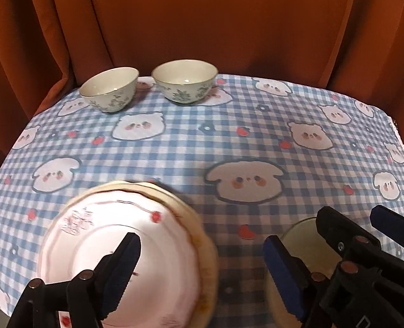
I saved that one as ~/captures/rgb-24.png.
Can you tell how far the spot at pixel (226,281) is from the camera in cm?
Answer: The camera is 19.1 cm from the spot at pixel (226,281).
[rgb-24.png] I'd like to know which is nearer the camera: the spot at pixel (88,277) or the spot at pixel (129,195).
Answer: The nearer one is the spot at pixel (88,277).
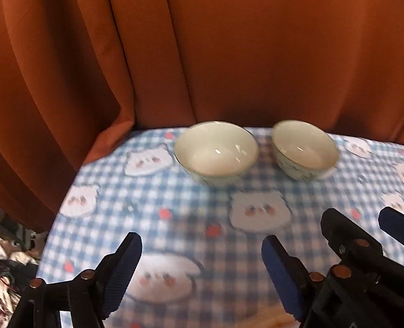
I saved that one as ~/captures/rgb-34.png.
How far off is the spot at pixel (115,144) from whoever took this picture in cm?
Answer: The depth is 40.2 cm.
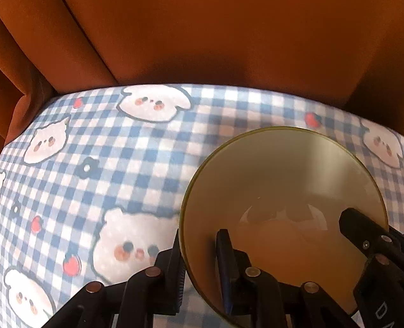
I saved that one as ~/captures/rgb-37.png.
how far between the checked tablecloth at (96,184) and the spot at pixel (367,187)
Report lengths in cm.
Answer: Roughly 23.9 cm in a straight line.
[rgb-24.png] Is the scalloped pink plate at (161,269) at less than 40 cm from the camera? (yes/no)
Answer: Yes
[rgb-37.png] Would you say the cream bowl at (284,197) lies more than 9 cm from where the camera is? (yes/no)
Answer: Yes
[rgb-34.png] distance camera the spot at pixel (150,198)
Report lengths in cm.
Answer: About 32.2 cm from the camera.
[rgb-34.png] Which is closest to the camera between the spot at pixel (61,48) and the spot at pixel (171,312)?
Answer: The closer one is the spot at pixel (171,312).
